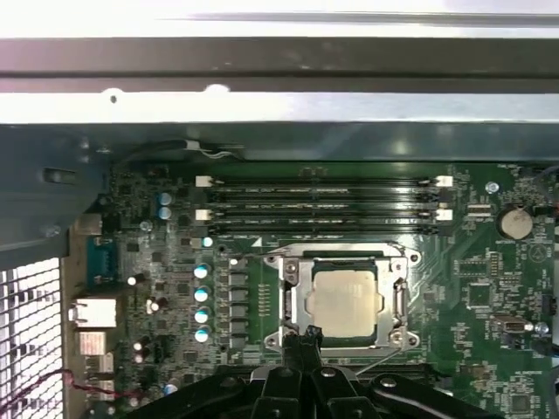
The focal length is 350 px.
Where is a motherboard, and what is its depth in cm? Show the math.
Pixel: (417, 264)
Edges: (89, 287), (552, 291)
Span in pixels = sqrt((552 - 89)^2 + (291 - 287)^2) = 463 px
Physical span: about 30.6 cm
Depth = focal length * physical span / span in pixels = 350 * 30.6 / 463 = 23.1 cm
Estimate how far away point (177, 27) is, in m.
0.076
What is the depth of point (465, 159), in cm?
21.6
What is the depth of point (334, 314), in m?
0.223
